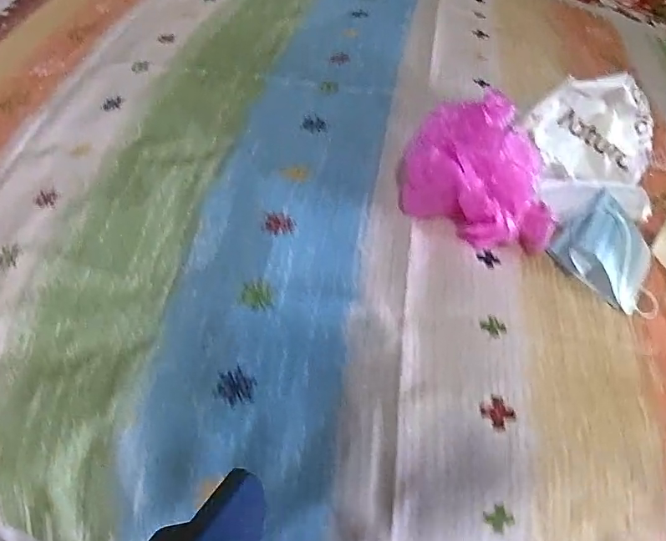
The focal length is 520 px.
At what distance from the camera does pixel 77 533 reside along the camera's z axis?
232 millimetres

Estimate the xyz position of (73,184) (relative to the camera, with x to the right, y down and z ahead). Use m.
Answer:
(-0.208, -0.071, 0.365)

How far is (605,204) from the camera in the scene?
34.4 centimetres

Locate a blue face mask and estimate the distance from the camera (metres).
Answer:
(610, 260), 0.314 metres

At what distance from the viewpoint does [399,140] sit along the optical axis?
1.356 ft

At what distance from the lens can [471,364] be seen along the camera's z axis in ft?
0.941

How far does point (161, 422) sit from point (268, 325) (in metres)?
0.084

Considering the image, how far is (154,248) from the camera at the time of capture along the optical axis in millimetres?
332

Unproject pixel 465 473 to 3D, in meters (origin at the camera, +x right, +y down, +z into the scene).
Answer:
(0.066, 0.106, 0.246)

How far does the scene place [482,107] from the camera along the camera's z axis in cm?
32.8

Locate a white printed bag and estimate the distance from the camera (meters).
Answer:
(593,134), 0.359 meters

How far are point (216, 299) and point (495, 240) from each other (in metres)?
0.187

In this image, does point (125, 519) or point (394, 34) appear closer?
point (125, 519)

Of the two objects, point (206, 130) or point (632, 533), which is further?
point (206, 130)

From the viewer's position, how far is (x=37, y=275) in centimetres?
31.2

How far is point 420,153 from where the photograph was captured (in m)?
0.336

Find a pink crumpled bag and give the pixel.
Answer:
(468, 180)

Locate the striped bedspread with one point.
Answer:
(297,251)

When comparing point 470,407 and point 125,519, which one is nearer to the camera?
point 125,519

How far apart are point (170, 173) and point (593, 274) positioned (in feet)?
1.045

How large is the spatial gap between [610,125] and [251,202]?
0.913 ft
